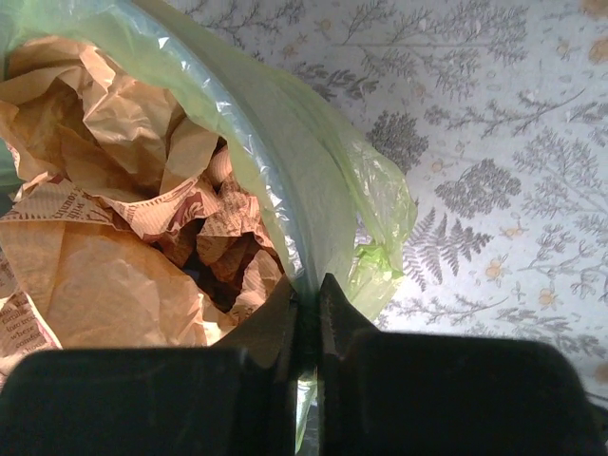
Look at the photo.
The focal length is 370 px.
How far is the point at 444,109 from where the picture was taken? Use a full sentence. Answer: In this image, the depth of the point at 444,109 is roughly 342 mm.
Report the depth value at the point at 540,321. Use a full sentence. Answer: Seen from the camera, the point at 540,321 lies at a depth of 375 mm.
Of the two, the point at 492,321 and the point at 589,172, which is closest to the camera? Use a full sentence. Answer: For the point at 492,321 versus the point at 589,172, closer to the camera is the point at 589,172.
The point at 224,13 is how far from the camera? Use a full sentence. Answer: Looking through the camera, the point at 224,13 is about 364 mm away.
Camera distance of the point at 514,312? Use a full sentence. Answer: The point at 514,312 lies at roughly 379 mm from the camera.
